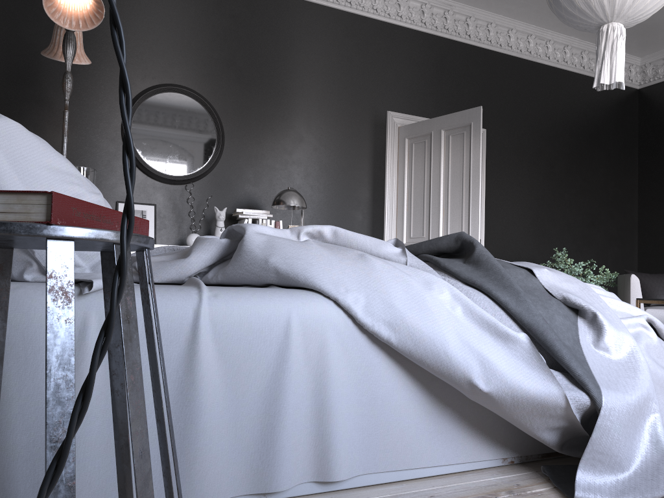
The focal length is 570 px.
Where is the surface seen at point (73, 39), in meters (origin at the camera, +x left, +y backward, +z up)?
(1.60, -3.57, 1.37)

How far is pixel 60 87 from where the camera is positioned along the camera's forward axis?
488cm

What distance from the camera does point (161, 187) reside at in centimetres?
523

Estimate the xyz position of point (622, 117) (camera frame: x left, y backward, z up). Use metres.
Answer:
(-4.08, -8.06, 2.01)

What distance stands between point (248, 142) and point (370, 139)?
139cm

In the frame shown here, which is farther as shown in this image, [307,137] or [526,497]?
[307,137]

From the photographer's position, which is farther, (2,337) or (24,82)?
(24,82)

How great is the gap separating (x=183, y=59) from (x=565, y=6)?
11.0ft

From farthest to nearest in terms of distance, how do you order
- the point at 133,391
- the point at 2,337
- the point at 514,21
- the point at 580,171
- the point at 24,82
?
the point at 580,171, the point at 514,21, the point at 24,82, the point at 2,337, the point at 133,391

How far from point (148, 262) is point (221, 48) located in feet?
16.5

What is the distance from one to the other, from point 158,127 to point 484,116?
12.7 ft

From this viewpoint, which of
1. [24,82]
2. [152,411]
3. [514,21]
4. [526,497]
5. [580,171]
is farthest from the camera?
[580,171]

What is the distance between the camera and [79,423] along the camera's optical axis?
0.28 metres

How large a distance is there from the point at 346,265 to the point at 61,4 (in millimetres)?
2636

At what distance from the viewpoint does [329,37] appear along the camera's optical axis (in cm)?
603

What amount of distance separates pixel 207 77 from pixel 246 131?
24.1 inches

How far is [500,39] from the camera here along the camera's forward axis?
276 inches

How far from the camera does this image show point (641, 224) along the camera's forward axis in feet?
26.5

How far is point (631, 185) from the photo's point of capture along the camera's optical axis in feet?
26.6

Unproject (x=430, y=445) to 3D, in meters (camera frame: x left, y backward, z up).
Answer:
(-0.31, -1.81, -0.58)

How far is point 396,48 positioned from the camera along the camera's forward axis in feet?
21.0

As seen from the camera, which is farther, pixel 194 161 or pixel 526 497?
pixel 194 161

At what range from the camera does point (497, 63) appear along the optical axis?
278 inches
